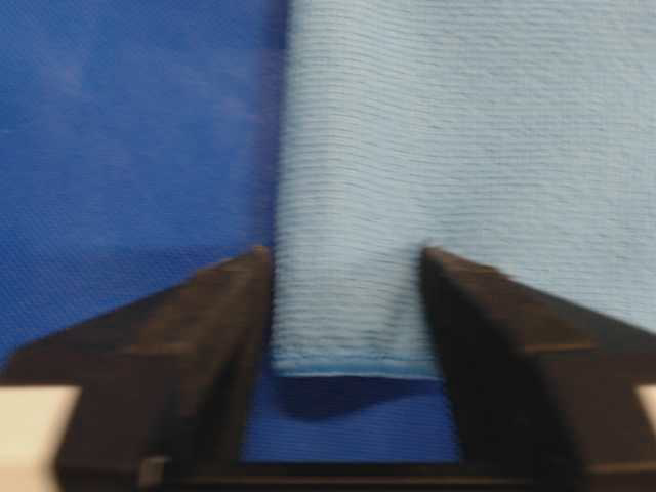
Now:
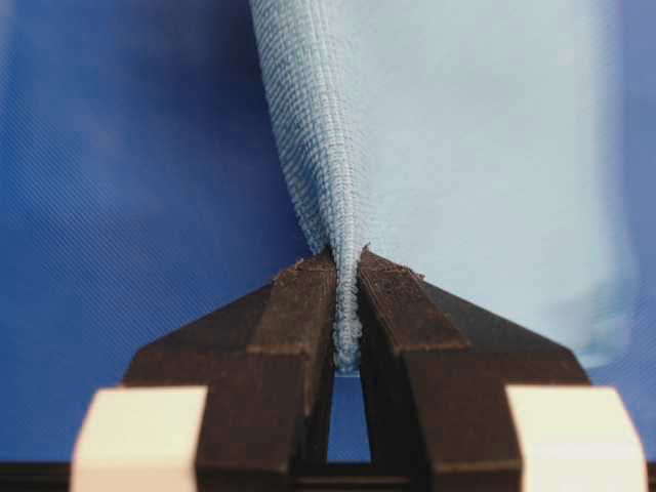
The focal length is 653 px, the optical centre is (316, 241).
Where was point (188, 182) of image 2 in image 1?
[168, 119]
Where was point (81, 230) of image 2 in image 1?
[17, 182]
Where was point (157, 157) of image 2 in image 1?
[127, 83]
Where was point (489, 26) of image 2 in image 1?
out of view
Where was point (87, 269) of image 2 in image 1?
[23, 237]
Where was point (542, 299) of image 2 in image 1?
out of view
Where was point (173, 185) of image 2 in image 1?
[148, 121]
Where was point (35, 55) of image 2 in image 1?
out of view
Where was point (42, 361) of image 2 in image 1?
out of view
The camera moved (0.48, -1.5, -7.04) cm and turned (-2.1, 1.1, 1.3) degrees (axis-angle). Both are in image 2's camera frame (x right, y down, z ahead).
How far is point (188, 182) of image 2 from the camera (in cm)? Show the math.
Match in image 1: (168, 119)
Lens distortion: small
With the camera's turn undone = (168, 119) rotated by (2.1, -1.1, -1.3) degrees = (151, 97)
Shift in y = 97 - 182 = -85 px
Pixels from centre = 97 - 241 = -144 px
Depth = (focal length * move down - pixels from centre * move ahead) / shift = (653 * (-1.5) - (-144) * (-7.04)) / (-85) = (-979.5 - 1013.76) / (-85) = -1993.26 / (-85) = 23.5 cm
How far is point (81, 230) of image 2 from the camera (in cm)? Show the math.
Match in image 1: (17, 182)
Lens distortion: small
With the camera's turn undone = (17, 182) rotated by (2.1, -1.1, -1.3) degrees = (-1, 164)
Shift in x = -1 - 81 = -82 px
Pixels from centre = -1 - 316 = -317 px
Depth = (focal length * move right - pixels from centre * move ahead) / shift = (653 * 0.48 - (-317) * (-7.04)) / (-82) = (313.44 - 2231.68) / (-82) = -1918.24 / (-82) = 23.4 cm
